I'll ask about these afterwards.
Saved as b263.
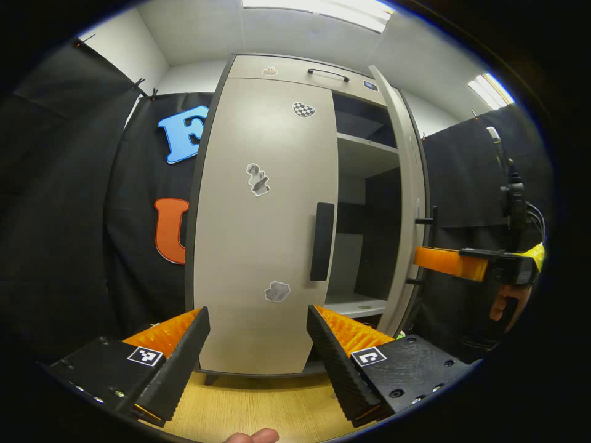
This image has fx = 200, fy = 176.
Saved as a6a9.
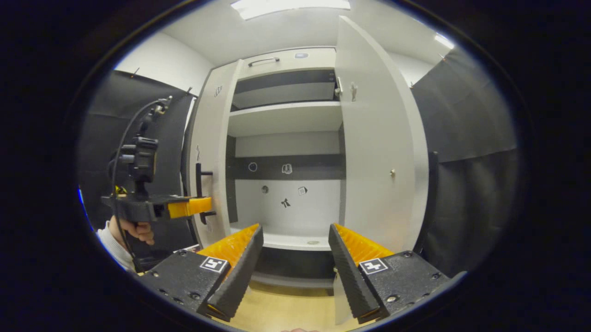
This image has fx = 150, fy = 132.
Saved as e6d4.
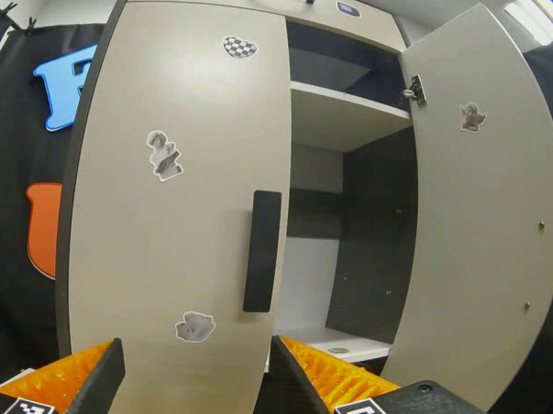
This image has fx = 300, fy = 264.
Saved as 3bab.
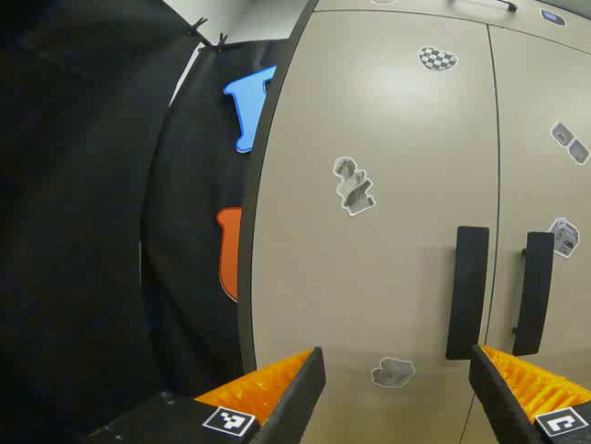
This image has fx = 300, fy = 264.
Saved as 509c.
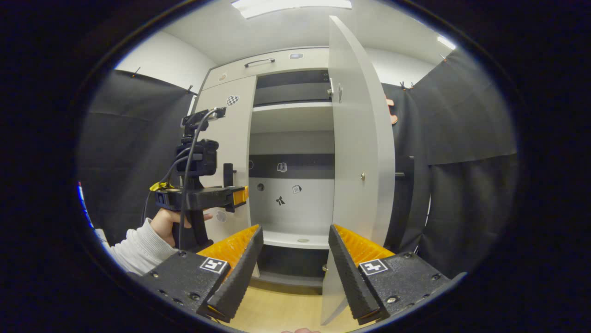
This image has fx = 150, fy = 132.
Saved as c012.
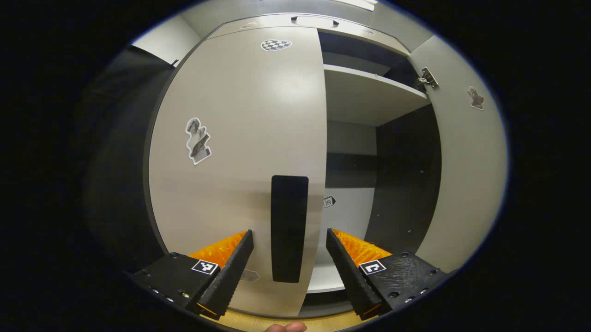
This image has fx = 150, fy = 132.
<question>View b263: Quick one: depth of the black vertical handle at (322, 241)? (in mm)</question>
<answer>Roughly 308mm</answer>
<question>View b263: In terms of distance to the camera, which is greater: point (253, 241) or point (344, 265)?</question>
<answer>Point (344, 265)</answer>
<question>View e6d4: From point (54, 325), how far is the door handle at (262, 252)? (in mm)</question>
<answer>Roughly 651mm</answer>
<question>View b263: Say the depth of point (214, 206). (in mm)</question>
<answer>Roughly 297mm</answer>
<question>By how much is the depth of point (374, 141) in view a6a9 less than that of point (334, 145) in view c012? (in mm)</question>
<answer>262mm</answer>
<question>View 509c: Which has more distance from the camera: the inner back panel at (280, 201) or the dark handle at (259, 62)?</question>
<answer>The inner back panel</answer>
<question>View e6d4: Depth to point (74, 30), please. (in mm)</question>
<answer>Roughly 598mm</answer>
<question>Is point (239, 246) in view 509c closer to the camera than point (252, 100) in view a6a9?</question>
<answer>Yes</answer>
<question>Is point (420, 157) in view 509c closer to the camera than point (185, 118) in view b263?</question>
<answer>No</answer>
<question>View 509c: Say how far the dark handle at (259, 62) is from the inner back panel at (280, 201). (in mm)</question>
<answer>Roughly 705mm</answer>
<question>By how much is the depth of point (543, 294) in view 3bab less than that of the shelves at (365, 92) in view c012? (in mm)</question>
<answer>31mm</answer>
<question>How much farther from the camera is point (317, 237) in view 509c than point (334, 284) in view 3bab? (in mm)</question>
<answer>228mm</answer>
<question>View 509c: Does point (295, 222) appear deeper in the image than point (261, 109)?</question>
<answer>Yes</answer>
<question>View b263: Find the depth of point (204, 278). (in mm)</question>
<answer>Roughly 292mm</answer>
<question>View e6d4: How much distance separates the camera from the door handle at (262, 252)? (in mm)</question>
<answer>Roughly 291mm</answer>
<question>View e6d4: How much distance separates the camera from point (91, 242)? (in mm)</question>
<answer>Roughly 260mm</answer>
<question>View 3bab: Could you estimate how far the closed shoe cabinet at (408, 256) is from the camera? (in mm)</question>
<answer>Roughly 254mm</answer>
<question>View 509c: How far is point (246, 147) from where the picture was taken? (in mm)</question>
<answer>Roughly 388mm</answer>
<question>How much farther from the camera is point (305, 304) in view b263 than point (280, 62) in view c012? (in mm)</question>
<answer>193mm</answer>
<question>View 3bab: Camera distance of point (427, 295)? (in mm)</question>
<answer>Roughly 247mm</answer>
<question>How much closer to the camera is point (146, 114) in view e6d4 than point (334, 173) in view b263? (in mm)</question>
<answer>59mm</answer>
